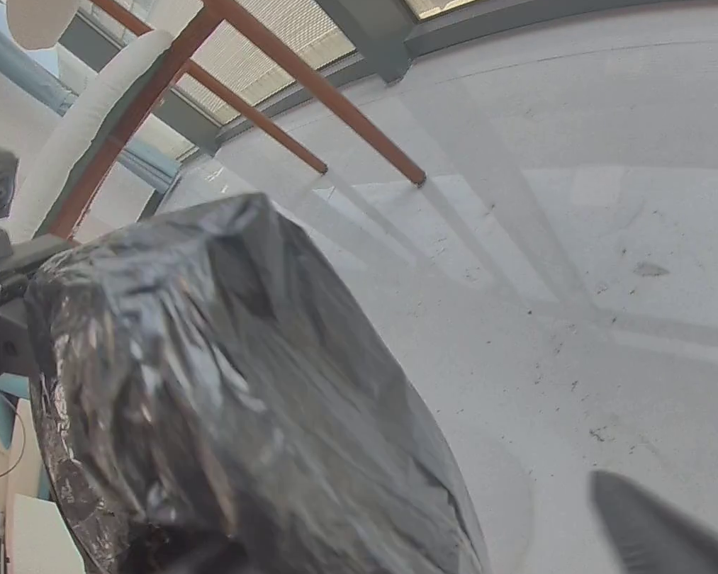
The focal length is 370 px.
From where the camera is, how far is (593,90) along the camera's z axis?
0.42 m

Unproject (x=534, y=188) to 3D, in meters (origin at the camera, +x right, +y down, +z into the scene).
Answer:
(0.219, -0.129, 0.424)

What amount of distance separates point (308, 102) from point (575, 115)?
1.03 metres

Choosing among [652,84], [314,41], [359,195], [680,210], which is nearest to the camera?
[680,210]

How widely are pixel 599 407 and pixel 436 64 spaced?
791 millimetres

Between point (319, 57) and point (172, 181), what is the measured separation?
1.77 m

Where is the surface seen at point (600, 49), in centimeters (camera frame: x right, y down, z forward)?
(36.0, -39.6, 43.8)

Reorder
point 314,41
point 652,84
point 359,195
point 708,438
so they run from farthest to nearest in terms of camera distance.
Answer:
point 314,41 → point 359,195 → point 652,84 → point 708,438

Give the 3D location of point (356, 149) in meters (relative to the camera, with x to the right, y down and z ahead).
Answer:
(-0.015, -0.304, 0.806)

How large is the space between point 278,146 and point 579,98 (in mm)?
990

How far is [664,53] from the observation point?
0.35m

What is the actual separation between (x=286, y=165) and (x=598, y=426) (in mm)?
1020

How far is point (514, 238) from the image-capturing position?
0.42 meters

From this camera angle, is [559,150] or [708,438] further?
[559,150]

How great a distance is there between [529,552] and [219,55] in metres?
1.70

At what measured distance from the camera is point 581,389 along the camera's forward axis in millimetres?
291

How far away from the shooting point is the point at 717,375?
0.663ft

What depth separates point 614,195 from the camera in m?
0.34

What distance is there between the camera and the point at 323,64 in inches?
44.71

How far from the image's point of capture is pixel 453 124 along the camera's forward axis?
0.61 meters

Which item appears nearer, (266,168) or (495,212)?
(495,212)

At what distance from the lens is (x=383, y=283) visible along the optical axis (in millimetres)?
551

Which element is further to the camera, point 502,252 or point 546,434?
point 502,252
